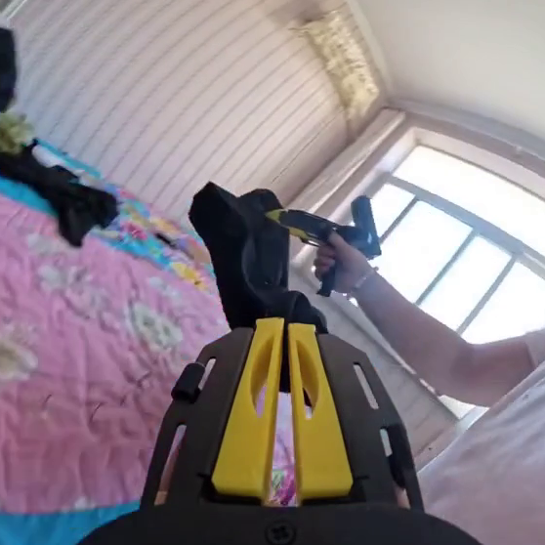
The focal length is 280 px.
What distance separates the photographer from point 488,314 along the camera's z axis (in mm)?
1770

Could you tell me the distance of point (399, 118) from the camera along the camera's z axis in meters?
2.86

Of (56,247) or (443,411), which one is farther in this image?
(443,411)

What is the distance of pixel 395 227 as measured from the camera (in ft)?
8.67

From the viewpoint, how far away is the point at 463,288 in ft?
6.55

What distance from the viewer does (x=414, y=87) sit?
253.5 centimetres

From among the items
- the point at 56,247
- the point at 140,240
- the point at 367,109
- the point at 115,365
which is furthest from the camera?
the point at 367,109

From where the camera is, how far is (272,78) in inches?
85.88

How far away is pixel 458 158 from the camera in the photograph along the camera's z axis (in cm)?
257.7

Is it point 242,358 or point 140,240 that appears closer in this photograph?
point 242,358

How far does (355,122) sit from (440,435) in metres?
3.20

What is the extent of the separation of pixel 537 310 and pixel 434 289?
0.92 metres

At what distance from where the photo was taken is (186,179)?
2294 millimetres

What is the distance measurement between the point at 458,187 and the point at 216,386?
10.453 ft

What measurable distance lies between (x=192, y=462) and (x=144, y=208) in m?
2.20

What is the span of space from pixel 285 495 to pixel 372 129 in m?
3.49

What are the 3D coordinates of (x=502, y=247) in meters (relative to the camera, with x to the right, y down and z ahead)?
(1.983, -0.302, 1.898)

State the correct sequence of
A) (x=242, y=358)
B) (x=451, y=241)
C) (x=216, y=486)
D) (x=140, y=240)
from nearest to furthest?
1. (x=216, y=486)
2. (x=242, y=358)
3. (x=140, y=240)
4. (x=451, y=241)

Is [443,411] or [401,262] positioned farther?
[401,262]

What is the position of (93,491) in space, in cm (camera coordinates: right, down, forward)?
(-25.0, 27.7, 24.4)

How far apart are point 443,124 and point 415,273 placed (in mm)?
1806

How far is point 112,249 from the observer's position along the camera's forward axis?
3.188ft

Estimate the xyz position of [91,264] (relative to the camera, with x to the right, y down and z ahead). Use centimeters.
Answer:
(-55.9, -4.4, 75.5)
